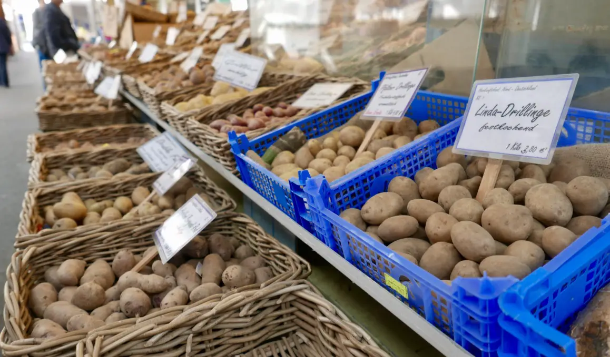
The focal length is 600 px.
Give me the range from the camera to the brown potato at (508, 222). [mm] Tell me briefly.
Depth: 684 millimetres.
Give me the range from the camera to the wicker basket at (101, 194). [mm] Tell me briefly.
Depth: 1349 millimetres.
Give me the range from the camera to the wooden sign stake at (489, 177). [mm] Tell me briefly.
Depth: 783 millimetres.
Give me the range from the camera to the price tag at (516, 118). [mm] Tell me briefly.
Depth: 746 millimetres.
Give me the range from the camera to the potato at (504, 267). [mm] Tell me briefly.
Depth: 626 millimetres.
